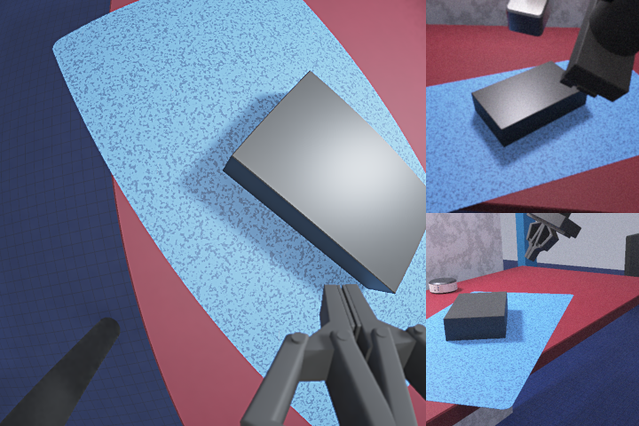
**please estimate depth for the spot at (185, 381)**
Estimated at 23.6 cm.

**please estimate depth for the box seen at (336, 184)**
Estimated at 22.2 cm.

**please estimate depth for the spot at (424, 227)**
Estimated at 23.0 cm.

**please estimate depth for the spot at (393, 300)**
Estimated at 26.7 cm.

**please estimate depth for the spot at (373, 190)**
Estimated at 22.6 cm.

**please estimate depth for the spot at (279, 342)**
Estimated at 24.9 cm.

